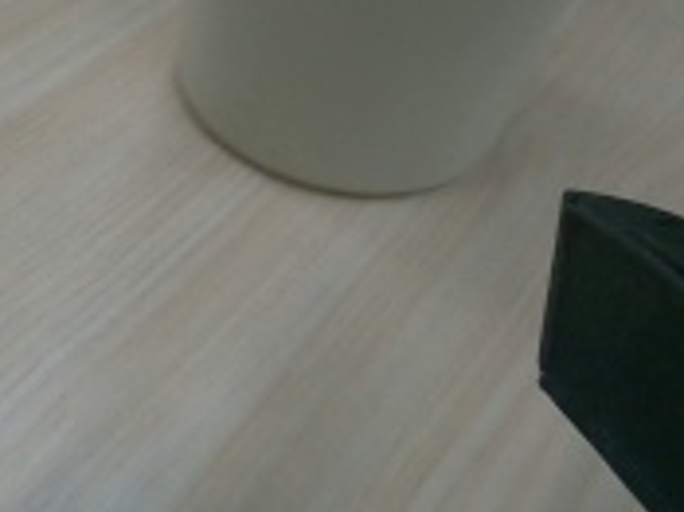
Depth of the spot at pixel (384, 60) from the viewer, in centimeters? approx. 16.1 centimeters
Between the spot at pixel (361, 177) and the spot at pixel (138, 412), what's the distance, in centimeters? approx. 7.0 centimeters
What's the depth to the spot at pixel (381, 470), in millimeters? approx. 148 millimeters
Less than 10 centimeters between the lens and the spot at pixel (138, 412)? no
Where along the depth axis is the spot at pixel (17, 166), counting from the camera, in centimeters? approx. 16.8 centimeters
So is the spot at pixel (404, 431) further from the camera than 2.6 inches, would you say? yes
